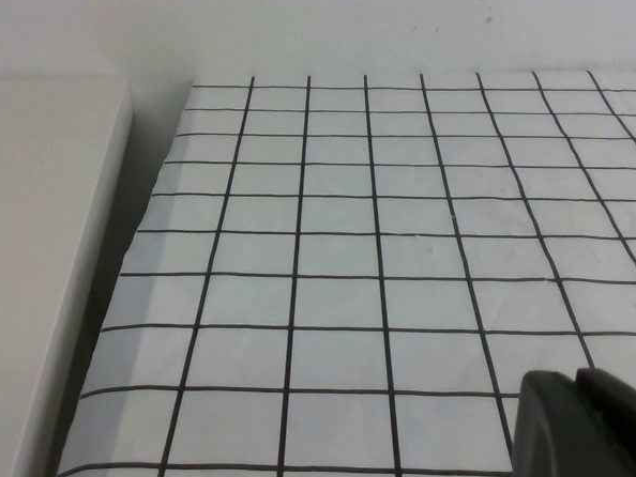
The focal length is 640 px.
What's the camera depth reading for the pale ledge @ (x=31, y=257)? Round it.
15 inches
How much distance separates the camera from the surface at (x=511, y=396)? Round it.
12 inches
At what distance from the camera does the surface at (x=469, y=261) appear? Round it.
15 inches
